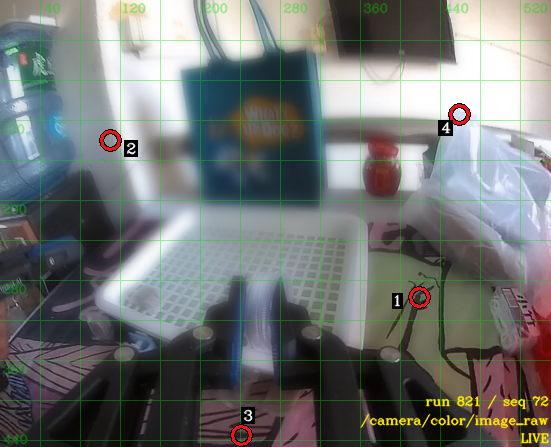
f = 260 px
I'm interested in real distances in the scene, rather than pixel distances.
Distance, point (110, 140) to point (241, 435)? 609 millimetres
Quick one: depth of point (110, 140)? 485 millimetres
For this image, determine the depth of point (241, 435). 160 millimetres
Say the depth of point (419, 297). 259 millimetres
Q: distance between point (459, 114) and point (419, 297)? 229 millimetres
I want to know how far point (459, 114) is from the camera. 238 millimetres
